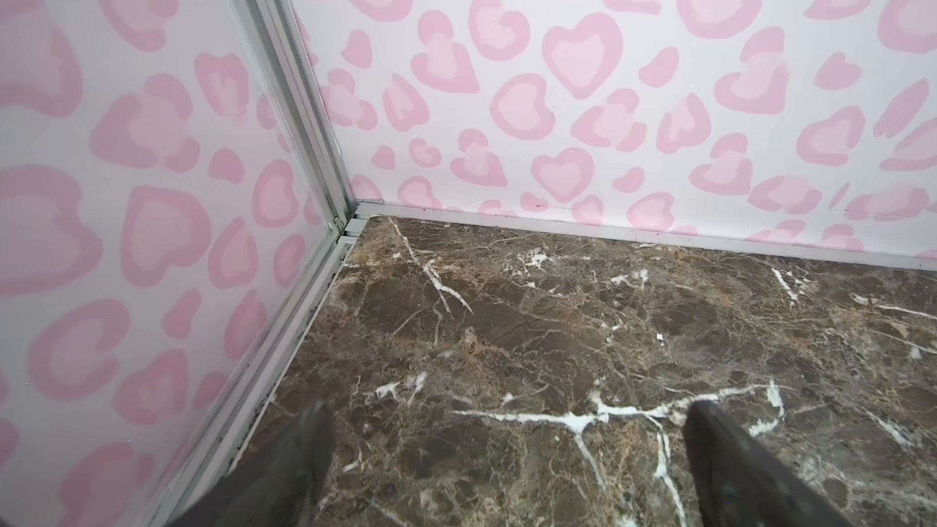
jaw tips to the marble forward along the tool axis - 18 centimetres
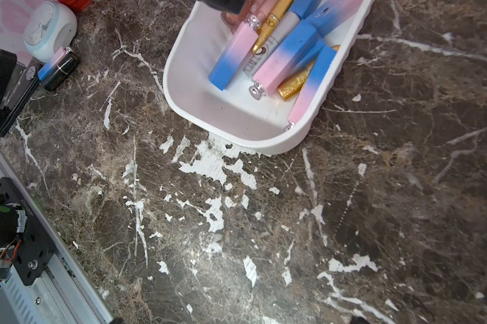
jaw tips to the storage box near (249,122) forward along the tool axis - 21 centimetres
